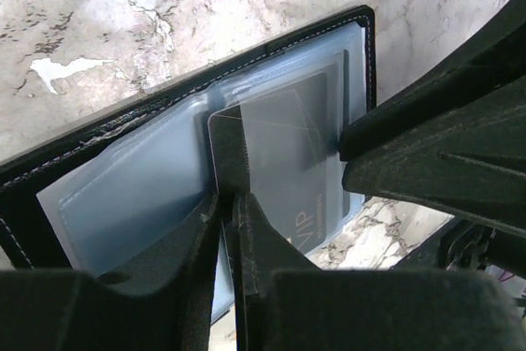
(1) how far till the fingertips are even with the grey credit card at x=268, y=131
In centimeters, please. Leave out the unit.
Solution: 2.3
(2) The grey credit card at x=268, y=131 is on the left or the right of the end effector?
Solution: right
